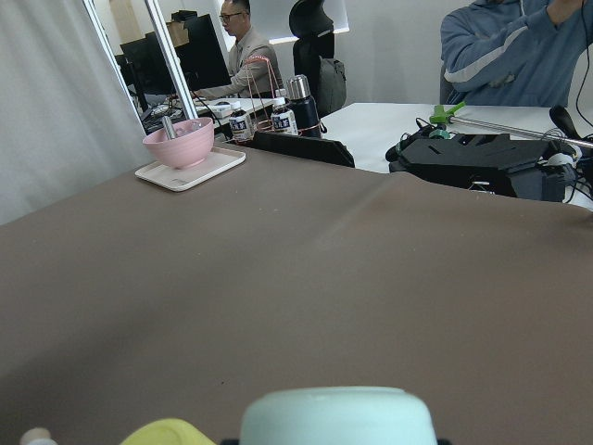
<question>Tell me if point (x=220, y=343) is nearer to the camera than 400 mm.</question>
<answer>no</answer>
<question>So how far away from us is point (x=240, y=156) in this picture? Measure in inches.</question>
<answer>The camera is 45.8 in from point (x=240, y=156).</answer>
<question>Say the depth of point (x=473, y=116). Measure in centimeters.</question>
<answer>Somewhere near 130.8 cm.</answer>
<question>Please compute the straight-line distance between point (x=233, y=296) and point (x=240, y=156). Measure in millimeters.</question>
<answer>~635 mm</answer>
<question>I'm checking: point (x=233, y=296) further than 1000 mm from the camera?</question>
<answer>no</answer>
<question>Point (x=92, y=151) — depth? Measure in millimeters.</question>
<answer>Maybe 1818 mm.</answer>
